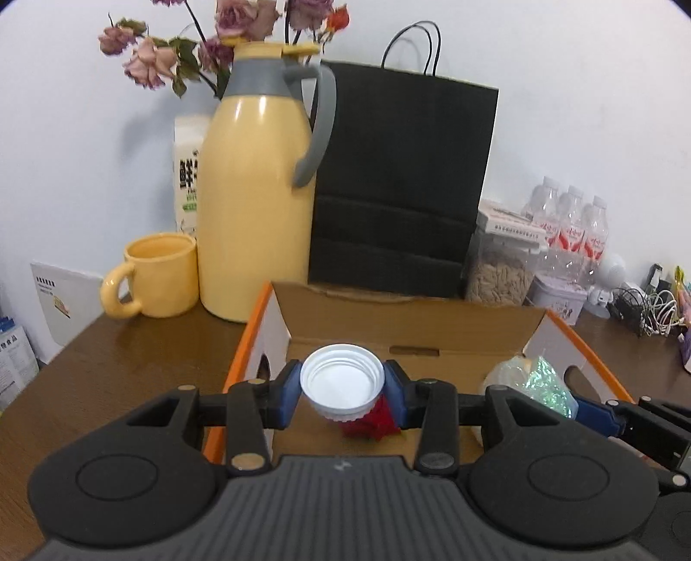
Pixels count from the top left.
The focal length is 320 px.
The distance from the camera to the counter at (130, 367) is 26.4cm.
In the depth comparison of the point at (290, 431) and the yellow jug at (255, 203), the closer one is the point at (290, 431).
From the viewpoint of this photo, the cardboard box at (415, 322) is 33.6cm away.
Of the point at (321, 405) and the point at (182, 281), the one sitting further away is the point at (182, 281).
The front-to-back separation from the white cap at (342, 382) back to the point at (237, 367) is 5.8cm.
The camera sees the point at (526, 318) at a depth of 34.1cm.
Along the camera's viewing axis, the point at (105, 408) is 21.2cm out.
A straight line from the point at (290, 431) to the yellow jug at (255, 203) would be 21.7cm long.
